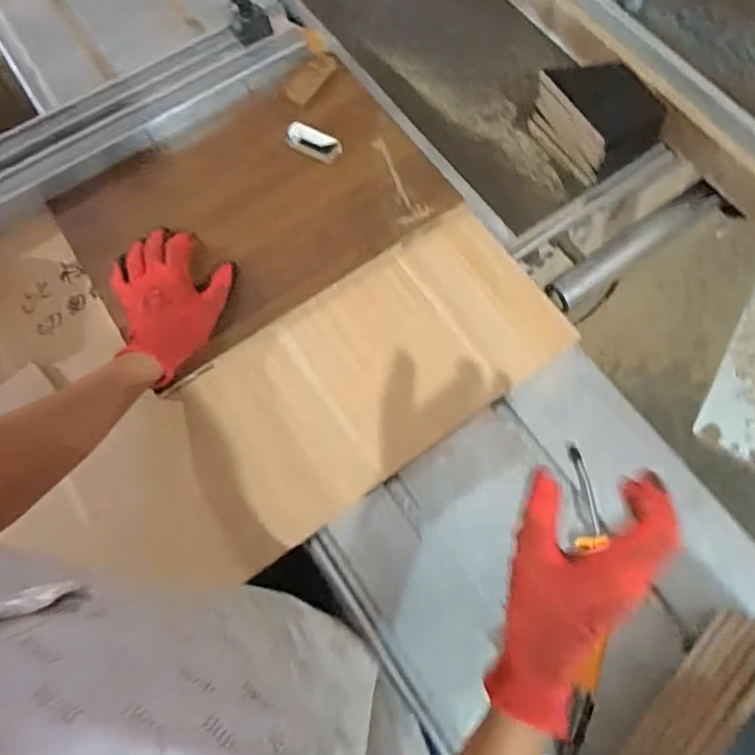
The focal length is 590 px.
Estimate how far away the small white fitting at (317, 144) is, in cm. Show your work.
Edge pixels: (286, 131), (340, 154)
Real span ≈ 7.7 cm
Apparent span = √((340 - 286)² + (154 - 131)²) = 59 px
Distance = focal length · real span / apparent span = 590 · 7.7 / 59 = 77.0 cm
